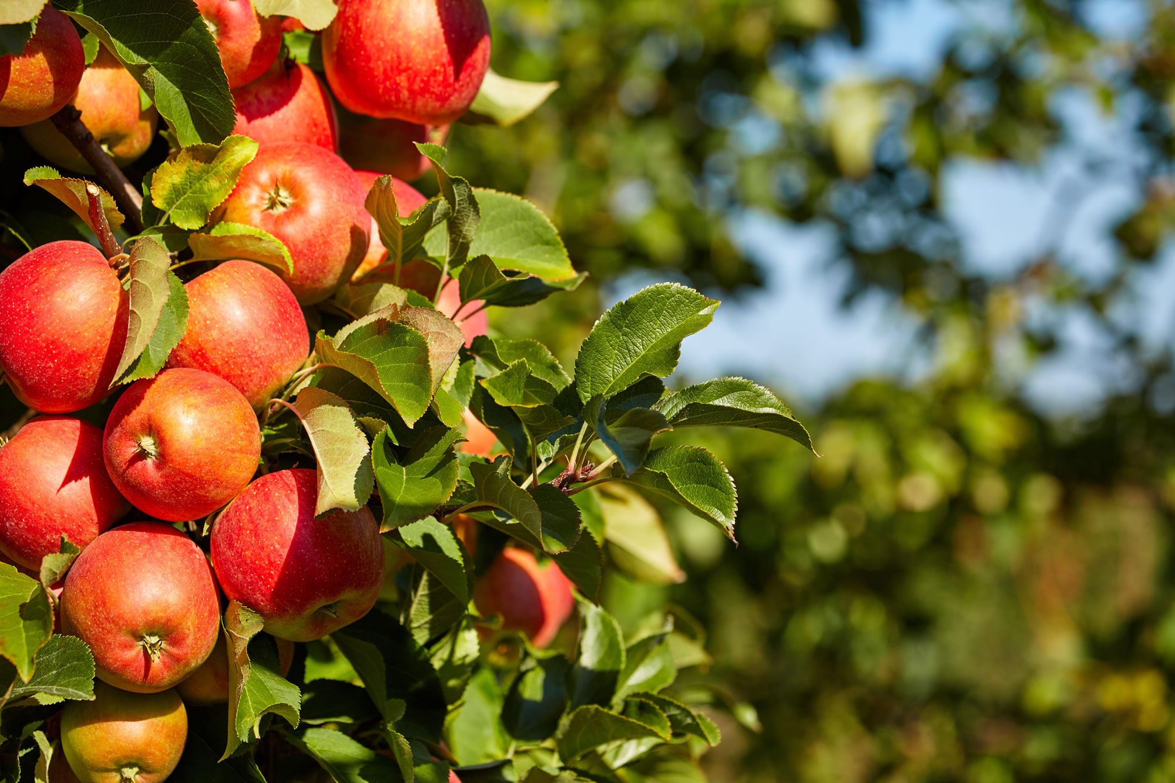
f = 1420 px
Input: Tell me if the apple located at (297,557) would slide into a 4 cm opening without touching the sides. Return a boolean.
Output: False
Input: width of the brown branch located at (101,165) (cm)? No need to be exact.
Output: 1 cm.
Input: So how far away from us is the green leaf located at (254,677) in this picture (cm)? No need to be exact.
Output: 61 cm.
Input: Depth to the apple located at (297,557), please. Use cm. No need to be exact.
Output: 61 cm.
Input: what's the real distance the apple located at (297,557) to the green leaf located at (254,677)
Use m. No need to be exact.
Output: 0.05 m.
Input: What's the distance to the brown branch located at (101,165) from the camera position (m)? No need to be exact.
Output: 0.67 m.
